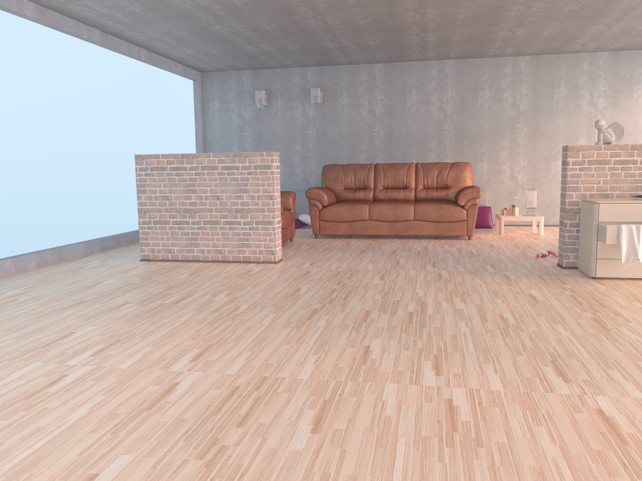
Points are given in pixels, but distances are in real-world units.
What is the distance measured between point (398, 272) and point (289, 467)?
127 inches

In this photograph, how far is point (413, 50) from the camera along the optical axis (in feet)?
24.7

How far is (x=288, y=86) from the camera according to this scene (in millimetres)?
8728

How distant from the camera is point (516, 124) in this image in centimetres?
816

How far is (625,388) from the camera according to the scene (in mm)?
2212

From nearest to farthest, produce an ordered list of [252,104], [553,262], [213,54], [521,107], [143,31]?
[553,262] < [143,31] < [213,54] < [521,107] < [252,104]

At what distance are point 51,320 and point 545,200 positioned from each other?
7.01 m

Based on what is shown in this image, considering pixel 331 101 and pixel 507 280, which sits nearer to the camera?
pixel 507 280

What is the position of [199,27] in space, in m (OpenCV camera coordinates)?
(-1.36, -2.37, 6.18)

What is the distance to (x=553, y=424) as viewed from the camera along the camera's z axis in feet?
6.27

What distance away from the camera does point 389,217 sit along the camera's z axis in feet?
22.7

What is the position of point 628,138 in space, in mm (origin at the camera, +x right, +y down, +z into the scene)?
(4368, -1447, 7898)

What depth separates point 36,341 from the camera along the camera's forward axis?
2.96 metres

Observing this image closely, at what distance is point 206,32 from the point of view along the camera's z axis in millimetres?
6413

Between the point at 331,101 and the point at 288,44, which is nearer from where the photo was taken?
the point at 288,44

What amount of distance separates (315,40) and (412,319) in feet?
15.3

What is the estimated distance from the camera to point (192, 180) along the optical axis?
17.6 feet

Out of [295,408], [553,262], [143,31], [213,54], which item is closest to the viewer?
[295,408]

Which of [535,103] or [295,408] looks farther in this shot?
[535,103]

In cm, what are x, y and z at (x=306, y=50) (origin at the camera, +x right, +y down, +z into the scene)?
(-20, -254, 743)

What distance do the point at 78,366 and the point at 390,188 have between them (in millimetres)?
5609

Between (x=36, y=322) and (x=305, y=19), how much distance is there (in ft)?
13.5

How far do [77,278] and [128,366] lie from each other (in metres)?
2.47
